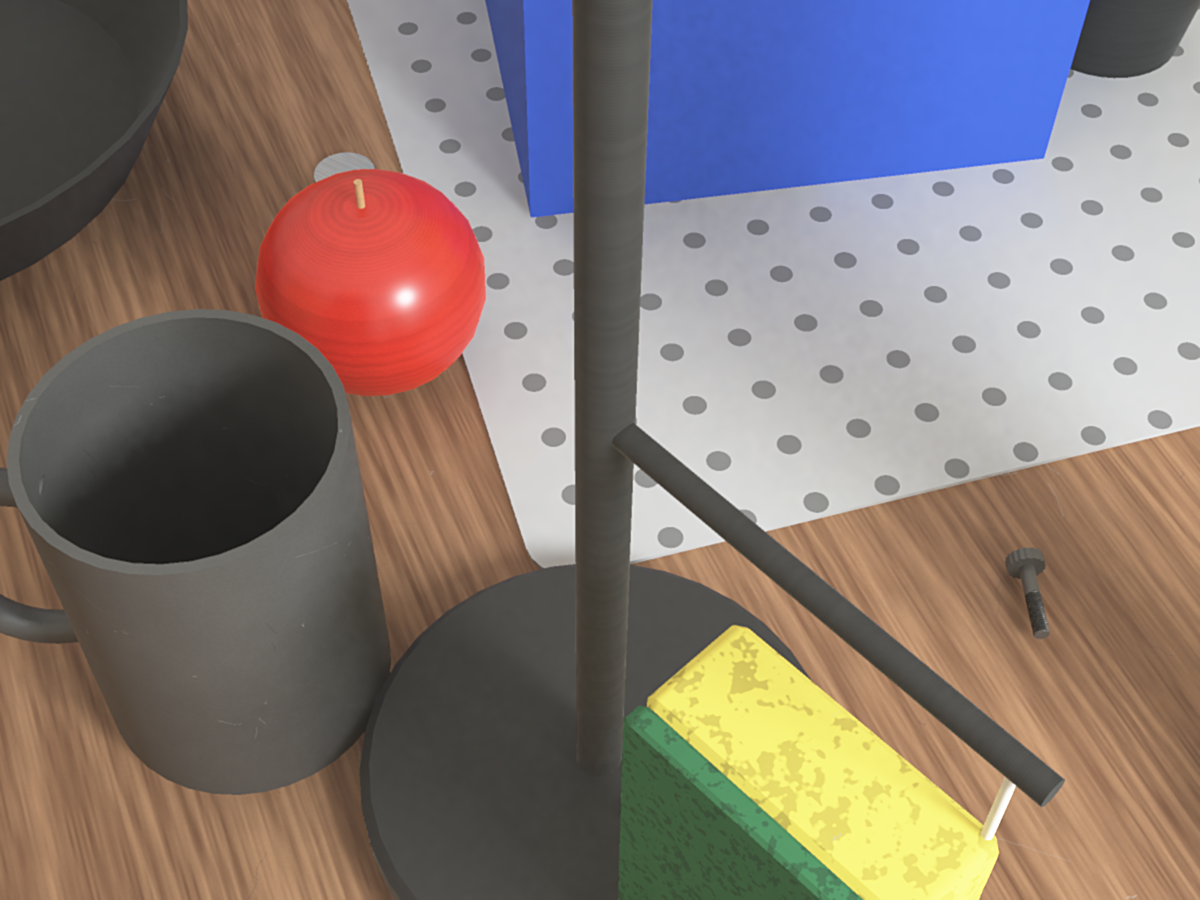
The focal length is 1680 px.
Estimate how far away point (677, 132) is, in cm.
60.3
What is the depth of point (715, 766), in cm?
33.7
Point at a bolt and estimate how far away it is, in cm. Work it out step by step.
Location: (1028, 572)
Opposite edges: (1022, 548), (1042, 638)
Span in pixels = √((1042 - 1022)² + (638 - 548)²) = 92 px
Actual span ≈ 3.0 cm
Depth = focal length × actual span / span in pixels = 1680 × 3.0 / 92 = 54.8 cm
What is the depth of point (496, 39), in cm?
67.2
